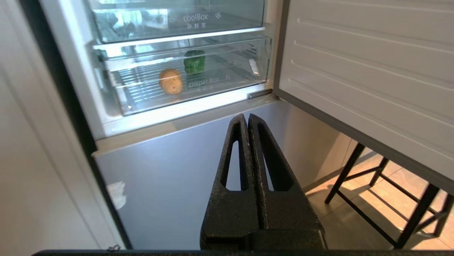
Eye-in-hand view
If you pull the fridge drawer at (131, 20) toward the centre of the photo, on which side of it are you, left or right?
Right
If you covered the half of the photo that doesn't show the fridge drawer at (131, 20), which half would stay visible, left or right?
Left
